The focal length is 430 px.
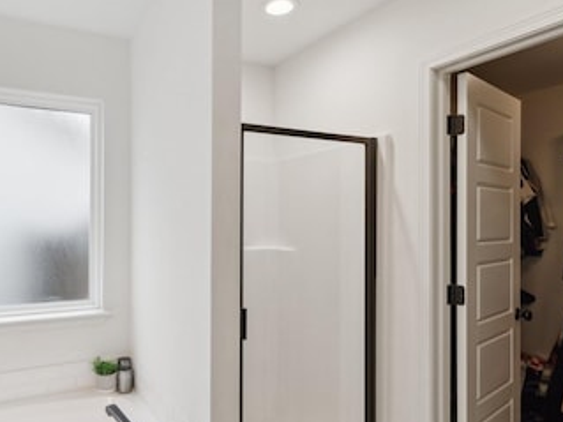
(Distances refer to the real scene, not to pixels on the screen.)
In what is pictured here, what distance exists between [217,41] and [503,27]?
1.04 metres

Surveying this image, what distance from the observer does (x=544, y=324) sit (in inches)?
149

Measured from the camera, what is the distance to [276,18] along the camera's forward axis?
2230 mm

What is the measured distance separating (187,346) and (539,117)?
3.48 meters

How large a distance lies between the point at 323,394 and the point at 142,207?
4.48ft

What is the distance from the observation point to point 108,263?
2.22 m

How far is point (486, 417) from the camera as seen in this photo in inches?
83.9

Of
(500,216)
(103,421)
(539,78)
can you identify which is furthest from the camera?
(539,78)

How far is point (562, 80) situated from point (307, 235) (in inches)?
100.0

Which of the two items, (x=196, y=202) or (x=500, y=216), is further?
(x=500, y=216)

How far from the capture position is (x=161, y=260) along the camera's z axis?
6.16ft

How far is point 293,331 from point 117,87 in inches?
65.8

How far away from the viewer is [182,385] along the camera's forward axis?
166 centimetres

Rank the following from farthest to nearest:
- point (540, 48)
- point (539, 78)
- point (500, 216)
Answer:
point (539, 78)
point (540, 48)
point (500, 216)

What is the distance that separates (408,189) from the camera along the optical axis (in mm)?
2065

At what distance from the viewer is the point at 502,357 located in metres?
2.27

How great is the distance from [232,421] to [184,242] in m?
0.67

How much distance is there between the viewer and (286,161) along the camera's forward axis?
237 centimetres

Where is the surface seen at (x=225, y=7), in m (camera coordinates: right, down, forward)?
(-0.21, -0.70, 1.52)

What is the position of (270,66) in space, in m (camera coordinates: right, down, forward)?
(-0.11, -0.92, 2.87)

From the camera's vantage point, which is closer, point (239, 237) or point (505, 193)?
point (239, 237)

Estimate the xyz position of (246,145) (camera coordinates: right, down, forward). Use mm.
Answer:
(-206, -324, 2204)

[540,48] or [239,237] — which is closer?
[239,237]
